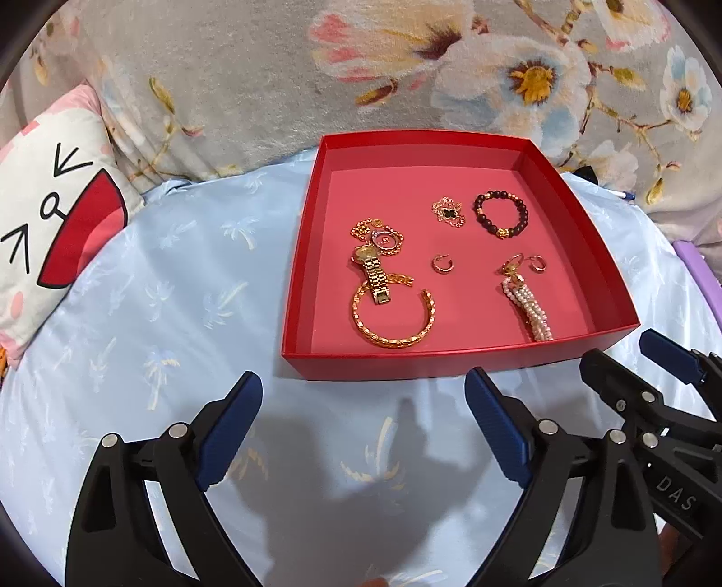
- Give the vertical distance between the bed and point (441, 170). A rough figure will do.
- roughly 1 inch
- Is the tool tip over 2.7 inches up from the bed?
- no
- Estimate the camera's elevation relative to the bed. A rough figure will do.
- roughly 7 inches
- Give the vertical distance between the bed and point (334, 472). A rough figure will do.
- roughly 0 inches
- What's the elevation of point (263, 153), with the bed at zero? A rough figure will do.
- roughly 1 inch
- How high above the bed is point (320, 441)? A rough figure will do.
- roughly 0 inches
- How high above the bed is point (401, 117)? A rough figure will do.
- roughly 3 inches
